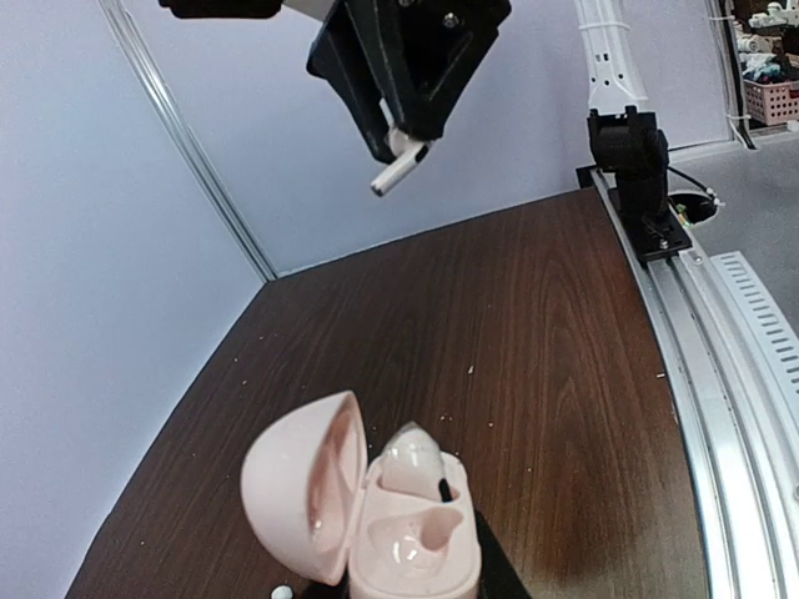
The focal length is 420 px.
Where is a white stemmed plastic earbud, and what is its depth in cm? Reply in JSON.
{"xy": [412, 454], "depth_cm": 7.5}
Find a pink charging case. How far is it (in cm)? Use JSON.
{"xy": [320, 511], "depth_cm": 6.1}
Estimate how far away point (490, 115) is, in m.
0.638
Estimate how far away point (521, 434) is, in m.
0.327
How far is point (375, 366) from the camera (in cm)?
48.6
